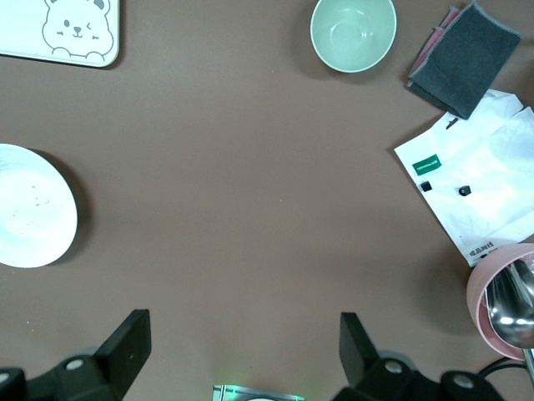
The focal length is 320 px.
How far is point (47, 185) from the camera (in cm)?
57.6
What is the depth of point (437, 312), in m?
0.612
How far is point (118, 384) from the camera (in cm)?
11.8
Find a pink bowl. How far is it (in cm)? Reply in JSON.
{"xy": [505, 255], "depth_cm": 51.0}
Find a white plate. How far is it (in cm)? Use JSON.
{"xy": [37, 206], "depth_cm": 58.7}
